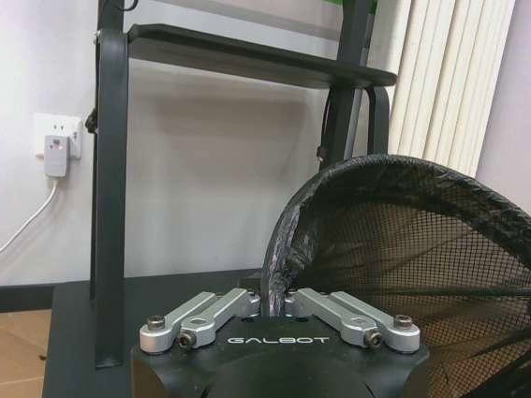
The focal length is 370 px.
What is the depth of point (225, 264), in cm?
96.7
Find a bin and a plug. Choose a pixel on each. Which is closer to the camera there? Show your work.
Bin: pixel (395, 251), depth ≈ 27.6 cm
Plug: pixel (57, 148), depth ≈ 72.8 cm
Comparison: 27.6 < 72.8
Closer to the camera: bin
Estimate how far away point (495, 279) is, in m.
0.263
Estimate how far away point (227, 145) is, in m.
0.892
